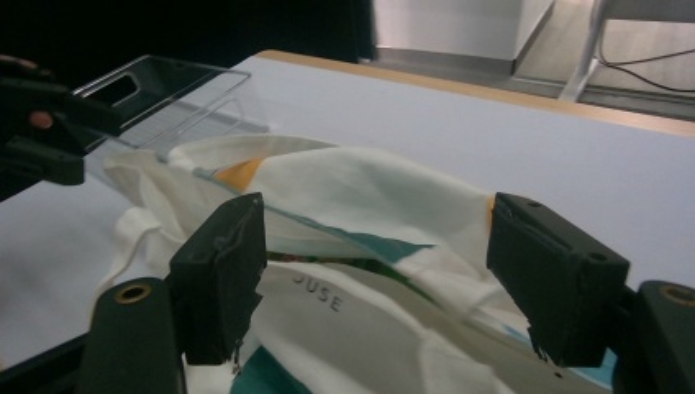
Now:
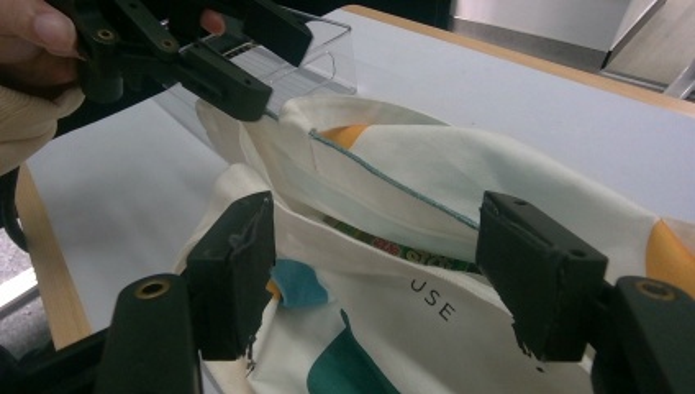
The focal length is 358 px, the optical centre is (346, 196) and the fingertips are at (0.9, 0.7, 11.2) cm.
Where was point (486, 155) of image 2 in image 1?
[362, 166]
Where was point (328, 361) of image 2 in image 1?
[250, 373]
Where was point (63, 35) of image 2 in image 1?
out of view
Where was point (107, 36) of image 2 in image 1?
out of view
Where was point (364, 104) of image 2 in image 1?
[260, 140]
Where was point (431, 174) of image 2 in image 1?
[323, 191]
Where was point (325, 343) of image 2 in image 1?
[245, 357]
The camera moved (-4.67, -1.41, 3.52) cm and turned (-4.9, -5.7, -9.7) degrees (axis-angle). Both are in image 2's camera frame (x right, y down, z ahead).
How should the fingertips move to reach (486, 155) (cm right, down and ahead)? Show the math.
In image 1: (362, 166)
Lens distortion: small
Corrected for the turn = (362, 166) rotated by (4.9, 5.7, 9.7) degrees = (406, 141)
Disparity in x = 406 - 486 = -80 px
Pixels from centre = 406 - 346 = 60 px
Depth = (focal length * move right - pixels from centre * move ahead) / disparity = (358 * (-4.67) - 60 * 3.52) / (-80) = (-1671.86 - 211.2) / (-80) = -1883.06 / (-80) = 23.5 cm
Right of the camera = (x - centre x) * depth / focal length = (486 - 346) * 23.5 / 358 = 9.2 cm
Down from the camera = (y - centre y) * depth / focal length = (155 - 196) * 23.5 / 358 = -2.7 cm
Offset = (right, down, depth) - fingertips = (9.2, -2.7, 23.5) - (0.9, 0.7, 11.2) = (8.3, -3.4, 12.3) cm
Is that point where the fingertips would close? no
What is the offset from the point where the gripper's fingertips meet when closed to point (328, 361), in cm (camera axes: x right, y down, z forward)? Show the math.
In image 1: (250, 373)
Lens distortion: small
Corrected for the turn = (250, 373) rotated by (4.9, 5.7, 9.7) degrees = (266, 318)
Disparity in x = 266 - 328 = -62 px
Pixels from centre = 266 - 346 = -80 px
Depth = (focal length * move right - pixels from centre * move ahead) / disparity = (358 * (-4.67) - (-80) * 3.52) / (-62) = (-1671.86 - (-281.6)) / (-62) = -1390.26 / (-62) = 22.4 cm
Right of the camera = (x - centre x) * depth / focal length = (328 - 346) * 22.4 / 358 = -1.1 cm
Down from the camera = (y - centre y) * depth / focal length = (361 - 196) * 22.4 / 358 = 10.3 cm
Offset = (right, down, depth) - fingertips = (-1.1, 10.3, 22.4) - (0.9, 0.7, 11.2) = (-2.0, 9.6, 11.2) cm
Is that point where the fingertips would close? no
